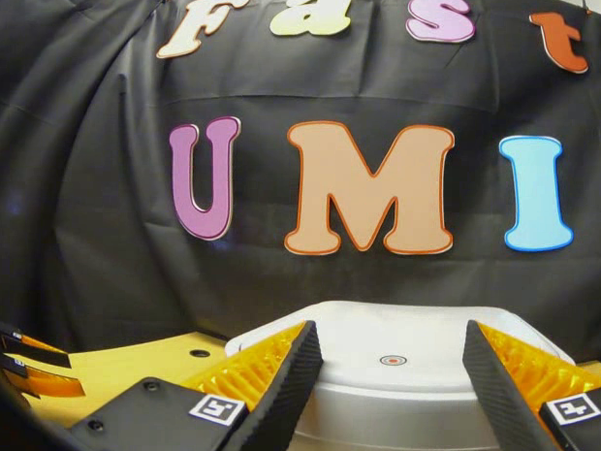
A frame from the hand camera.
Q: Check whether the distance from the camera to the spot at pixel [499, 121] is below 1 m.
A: yep
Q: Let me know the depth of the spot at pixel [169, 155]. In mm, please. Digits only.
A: 755
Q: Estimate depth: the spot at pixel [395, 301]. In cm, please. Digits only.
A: 62.2
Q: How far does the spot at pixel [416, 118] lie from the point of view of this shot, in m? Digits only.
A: 0.566
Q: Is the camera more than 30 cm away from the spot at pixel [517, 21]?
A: yep
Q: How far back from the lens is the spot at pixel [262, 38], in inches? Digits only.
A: 26.5
